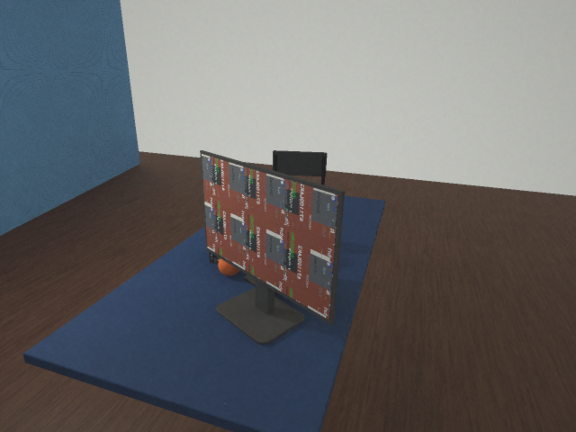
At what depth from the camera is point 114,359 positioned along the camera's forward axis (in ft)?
2.928

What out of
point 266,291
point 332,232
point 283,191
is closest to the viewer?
point 332,232

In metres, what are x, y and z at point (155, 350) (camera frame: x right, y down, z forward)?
(-0.328, 0.332, 0.924)

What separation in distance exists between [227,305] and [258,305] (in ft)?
0.311

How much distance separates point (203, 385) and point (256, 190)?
1.522 ft

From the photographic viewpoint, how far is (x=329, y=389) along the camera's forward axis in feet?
2.701

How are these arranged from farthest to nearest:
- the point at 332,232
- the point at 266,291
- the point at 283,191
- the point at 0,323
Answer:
the point at 0,323, the point at 266,291, the point at 283,191, the point at 332,232

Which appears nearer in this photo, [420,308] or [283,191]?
[283,191]

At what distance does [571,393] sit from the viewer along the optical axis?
5.958 ft

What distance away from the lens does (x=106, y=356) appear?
35.44 inches

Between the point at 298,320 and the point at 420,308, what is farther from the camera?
the point at 420,308

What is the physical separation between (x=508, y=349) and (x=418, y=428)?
0.844 metres

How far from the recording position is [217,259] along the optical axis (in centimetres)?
134.4

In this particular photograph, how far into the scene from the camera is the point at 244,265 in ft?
3.469

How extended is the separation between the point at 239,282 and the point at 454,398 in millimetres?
1273

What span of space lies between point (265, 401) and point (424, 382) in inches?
53.93

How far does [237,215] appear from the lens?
3.355ft

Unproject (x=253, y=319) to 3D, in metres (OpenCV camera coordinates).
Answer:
(-0.095, 0.286, 1.029)

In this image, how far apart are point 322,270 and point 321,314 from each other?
4.50 inches

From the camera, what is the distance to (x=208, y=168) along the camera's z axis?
3.513ft

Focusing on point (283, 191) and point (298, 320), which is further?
point (298, 320)

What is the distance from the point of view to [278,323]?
3.336 feet

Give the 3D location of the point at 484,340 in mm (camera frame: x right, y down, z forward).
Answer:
(1138, 721, 2165)
